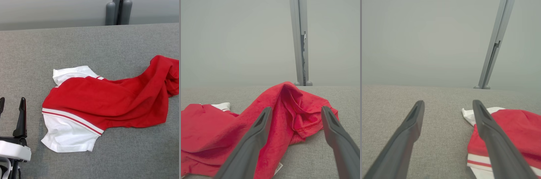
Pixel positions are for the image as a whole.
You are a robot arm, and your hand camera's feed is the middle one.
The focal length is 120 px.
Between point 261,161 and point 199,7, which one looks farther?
point 199,7

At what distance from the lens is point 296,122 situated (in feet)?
0.691

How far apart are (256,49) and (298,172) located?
2.124 ft

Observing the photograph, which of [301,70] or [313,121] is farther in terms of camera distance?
[301,70]

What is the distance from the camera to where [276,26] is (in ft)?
2.032

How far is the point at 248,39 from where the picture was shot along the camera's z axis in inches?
27.52

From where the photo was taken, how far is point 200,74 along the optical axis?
93.5 cm

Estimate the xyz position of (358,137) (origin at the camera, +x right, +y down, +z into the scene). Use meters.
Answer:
(0.160, 0.088, 0.195)

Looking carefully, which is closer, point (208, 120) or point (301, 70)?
point (208, 120)

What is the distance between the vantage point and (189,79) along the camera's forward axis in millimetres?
993

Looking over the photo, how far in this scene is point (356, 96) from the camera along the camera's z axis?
1.005ft

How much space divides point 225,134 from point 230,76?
0.720 meters

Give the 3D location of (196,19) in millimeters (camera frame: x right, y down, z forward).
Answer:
(-383, -367, 741)

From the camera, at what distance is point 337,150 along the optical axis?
0.064 m

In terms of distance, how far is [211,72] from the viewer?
35.16 inches

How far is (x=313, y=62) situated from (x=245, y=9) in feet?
1.344

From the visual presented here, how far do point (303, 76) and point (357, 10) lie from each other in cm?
38.5

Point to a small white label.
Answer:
[278,168]
